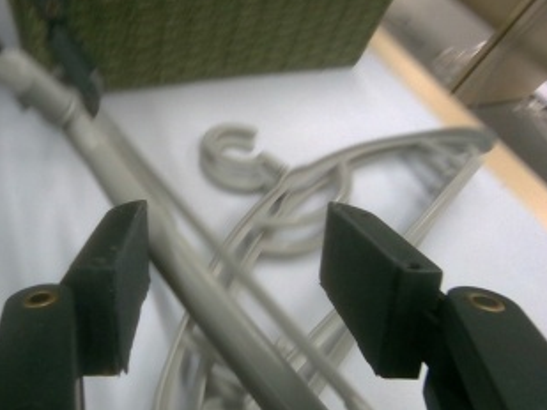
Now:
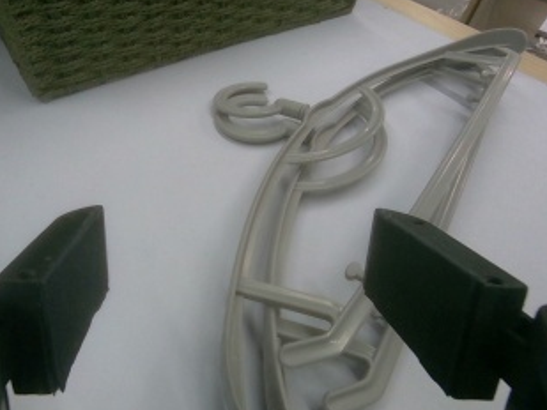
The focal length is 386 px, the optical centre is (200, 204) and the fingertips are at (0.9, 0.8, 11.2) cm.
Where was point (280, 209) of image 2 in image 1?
[239, 262]
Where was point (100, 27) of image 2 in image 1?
[111, 43]
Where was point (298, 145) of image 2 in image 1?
[270, 204]
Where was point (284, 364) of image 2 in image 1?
out of view
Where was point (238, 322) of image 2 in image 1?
[177, 364]
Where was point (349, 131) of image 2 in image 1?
[320, 195]
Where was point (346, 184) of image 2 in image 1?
[302, 251]
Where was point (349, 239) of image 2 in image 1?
[292, 303]
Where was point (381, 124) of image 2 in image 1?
[347, 198]
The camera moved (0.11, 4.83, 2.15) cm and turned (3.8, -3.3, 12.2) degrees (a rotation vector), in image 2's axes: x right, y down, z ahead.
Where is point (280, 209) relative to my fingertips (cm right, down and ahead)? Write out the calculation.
Same point in image 1: (239, 262)
Lens distortion: small
Corrected for the turn = (239, 262) rotated by (-3.8, 3.3, -12.2) degrees = (276, 277)
Shift in y = 277 - 209 = 68 px
Pixels from centre = 277 - 204 = 73 px
Depth = (focal length * move down - pixels from centre * move ahead) / shift = (386 * 4.83 - 73 * 2.15) / 68 = (1864.38 - 156.95) / 68 = 1707.43 / 68 = 25.1 cm
Right of the camera = (x - centre x) * depth / focal length = (280 - 200) * 25.1 / 386 = 5.2 cm
Down from the camera = (y - centre y) * depth / focal length = (209 - 204) * 25.1 / 386 = 0.3 cm
From the fingertips = (right, down, depth) - fingertips = (5.2, 0.3, 25.1) - (0.9, 0.8, 11.2) = (4.3, -0.5, 13.9) cm
Between the fingers? no
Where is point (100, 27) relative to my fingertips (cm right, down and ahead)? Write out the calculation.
Same point in image 1: (111, 43)
Lens distortion: small
Corrected for the turn = (111, 43) rotated by (-3.8, 3.3, -12.2) degrees = (108, 93)
Shift in y = 93 - 27 = 66 px
Pixels from centre = 93 - 204 = -111 px
Depth = (focal length * move down - pixels from centre * move ahead) / shift = (386 * 4.83 - (-111) * 2.15) / 66 = (1864.38 - (-238.65)) / 66 = 2103.03 / 66 = 31.9 cm
Right of the camera ~ -8.3 cm
Down from the camera ~ -14.8 cm
From the fingertips = (right, down, depth) - fingertips = (-8.3, -14.8, 31.9) - (0.9, 0.8, 11.2) = (-9.2, -15.6, 20.7) cm
Between the fingers? no
